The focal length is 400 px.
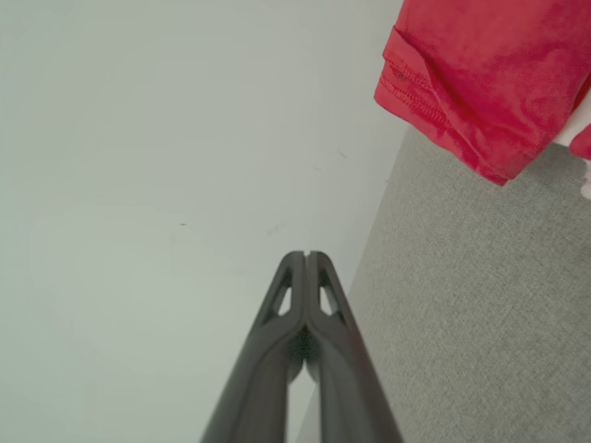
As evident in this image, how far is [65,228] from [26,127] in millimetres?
111

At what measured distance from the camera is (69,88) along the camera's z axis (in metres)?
0.40

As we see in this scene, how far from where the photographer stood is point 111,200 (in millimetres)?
428

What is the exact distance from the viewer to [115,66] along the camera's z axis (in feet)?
1.27

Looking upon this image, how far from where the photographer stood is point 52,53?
384mm

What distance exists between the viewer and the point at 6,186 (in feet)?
1.41

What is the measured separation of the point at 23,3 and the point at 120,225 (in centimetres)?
22.9

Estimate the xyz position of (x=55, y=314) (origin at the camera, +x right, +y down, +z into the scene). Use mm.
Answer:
(-286, 110, 488)

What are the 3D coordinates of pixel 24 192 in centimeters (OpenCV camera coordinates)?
(-28.9, -3.1, 43.3)

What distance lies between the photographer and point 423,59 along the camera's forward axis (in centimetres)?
14.5

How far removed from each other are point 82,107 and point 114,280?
19.5 cm

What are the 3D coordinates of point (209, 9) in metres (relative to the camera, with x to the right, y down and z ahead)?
(-0.082, -0.205, 0.377)

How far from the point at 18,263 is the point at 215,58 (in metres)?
0.32

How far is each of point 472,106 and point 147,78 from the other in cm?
34.4

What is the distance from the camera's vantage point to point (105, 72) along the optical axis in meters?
0.39

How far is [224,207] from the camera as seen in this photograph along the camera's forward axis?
0.45 meters

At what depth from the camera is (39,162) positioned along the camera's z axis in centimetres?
42.2
